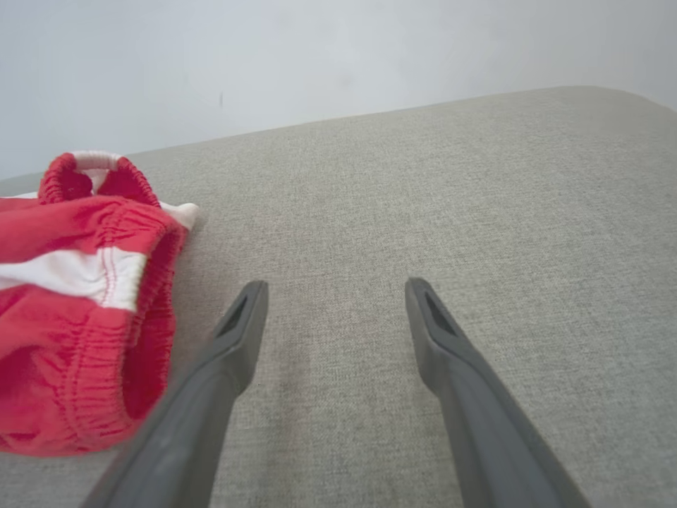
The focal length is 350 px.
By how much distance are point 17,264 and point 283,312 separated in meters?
0.097

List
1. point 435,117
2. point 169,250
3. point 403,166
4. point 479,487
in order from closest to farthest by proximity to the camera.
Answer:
point 479,487, point 169,250, point 403,166, point 435,117

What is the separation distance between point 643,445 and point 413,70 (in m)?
0.512

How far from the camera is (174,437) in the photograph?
6.1 centimetres

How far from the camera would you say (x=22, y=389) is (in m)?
0.109

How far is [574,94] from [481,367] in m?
0.398

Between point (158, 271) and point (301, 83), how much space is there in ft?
1.443

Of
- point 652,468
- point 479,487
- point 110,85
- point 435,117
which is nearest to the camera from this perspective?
point 479,487

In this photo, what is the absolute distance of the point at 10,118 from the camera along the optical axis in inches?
20.61

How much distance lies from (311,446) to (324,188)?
0.546ft

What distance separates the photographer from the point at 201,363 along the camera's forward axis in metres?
0.079

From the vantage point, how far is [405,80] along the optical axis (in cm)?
50.7

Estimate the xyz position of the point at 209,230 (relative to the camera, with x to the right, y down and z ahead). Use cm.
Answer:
(-8.0, -1.5, 21.8)

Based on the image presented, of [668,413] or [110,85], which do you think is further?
[110,85]

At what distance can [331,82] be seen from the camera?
1.666 ft

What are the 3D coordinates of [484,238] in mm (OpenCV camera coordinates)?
(77, -8, 180)

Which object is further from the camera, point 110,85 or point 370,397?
point 110,85

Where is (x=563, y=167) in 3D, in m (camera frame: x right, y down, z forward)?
(0.149, -0.057, 0.225)

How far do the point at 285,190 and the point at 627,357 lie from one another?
20.9 cm

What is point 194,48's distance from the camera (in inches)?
18.99

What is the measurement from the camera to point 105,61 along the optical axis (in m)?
0.487

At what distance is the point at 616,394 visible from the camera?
0.114 meters
